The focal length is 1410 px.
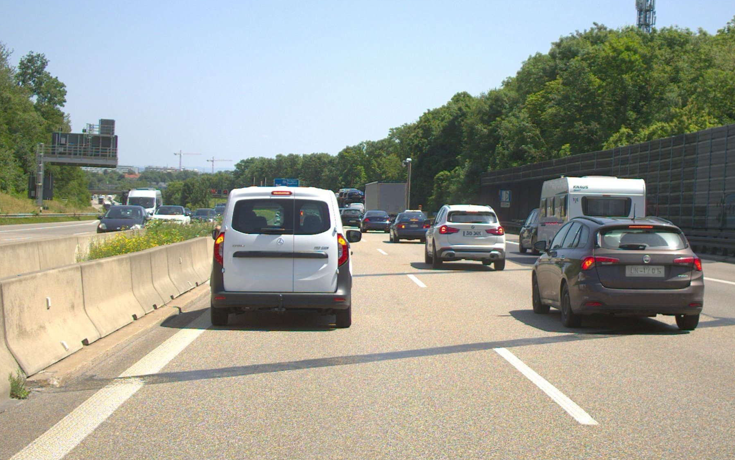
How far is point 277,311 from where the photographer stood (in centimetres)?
1674

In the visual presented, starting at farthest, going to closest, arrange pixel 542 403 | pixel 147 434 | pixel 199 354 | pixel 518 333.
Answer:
pixel 518 333 → pixel 199 354 → pixel 542 403 → pixel 147 434

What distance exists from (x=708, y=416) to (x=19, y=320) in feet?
18.2

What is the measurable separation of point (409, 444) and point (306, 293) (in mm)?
7577

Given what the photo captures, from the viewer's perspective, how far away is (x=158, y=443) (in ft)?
29.6

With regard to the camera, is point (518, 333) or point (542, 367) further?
point (518, 333)

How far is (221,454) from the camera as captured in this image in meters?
8.68

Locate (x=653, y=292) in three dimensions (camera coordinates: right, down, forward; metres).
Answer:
(3.48, 0.75, 17.06)

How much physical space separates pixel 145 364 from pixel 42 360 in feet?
5.81

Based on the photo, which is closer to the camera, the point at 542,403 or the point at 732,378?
the point at 542,403

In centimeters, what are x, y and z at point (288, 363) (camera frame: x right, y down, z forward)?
(-77, 130, 1383)

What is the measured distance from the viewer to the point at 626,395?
11668mm

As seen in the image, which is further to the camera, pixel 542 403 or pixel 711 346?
pixel 711 346

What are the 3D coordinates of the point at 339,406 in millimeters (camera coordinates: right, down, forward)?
(-215, 1356, 10895)

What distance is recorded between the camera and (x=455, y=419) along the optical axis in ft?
33.5

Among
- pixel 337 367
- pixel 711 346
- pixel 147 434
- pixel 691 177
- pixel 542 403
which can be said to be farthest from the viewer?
pixel 691 177

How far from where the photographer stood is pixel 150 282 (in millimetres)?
18872

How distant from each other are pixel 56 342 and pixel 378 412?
3448mm

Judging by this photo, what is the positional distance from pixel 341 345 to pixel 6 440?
275 inches

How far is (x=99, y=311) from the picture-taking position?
1491 centimetres

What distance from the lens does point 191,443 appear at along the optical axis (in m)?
9.11

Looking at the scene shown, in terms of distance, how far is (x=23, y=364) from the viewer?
11.2 metres

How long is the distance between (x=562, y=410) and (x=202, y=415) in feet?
8.97
